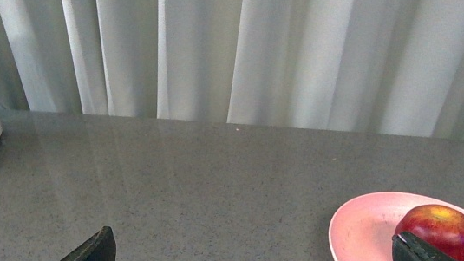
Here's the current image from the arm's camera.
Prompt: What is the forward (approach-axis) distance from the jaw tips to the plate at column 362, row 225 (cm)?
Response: Looking down the gripper's axis, the fingertips are behind the plate at column 362, row 225 by 28.6 cm.

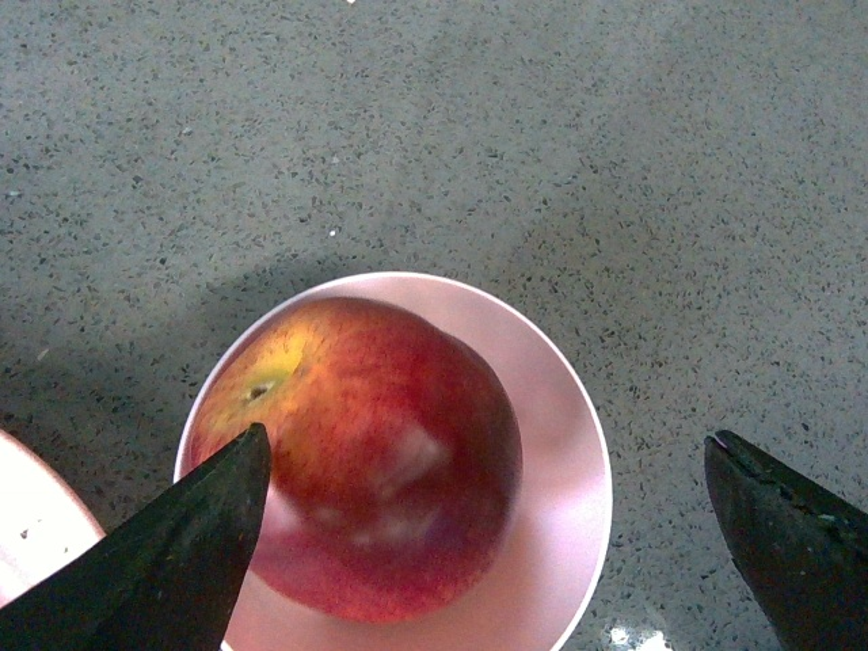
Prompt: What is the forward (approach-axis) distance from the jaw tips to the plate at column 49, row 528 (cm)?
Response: Looking down the gripper's axis, the fingertips are behind the plate at column 49, row 528 by 2.6 cm.

